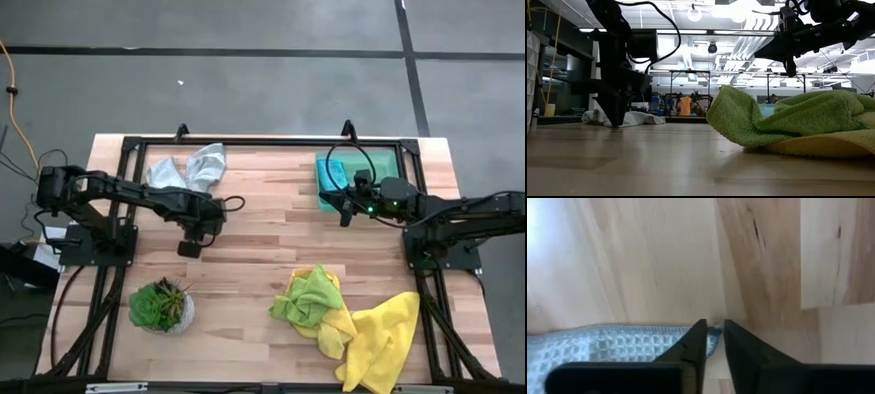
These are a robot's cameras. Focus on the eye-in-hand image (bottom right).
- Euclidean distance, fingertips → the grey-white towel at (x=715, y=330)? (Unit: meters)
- Approximately 0.006 m
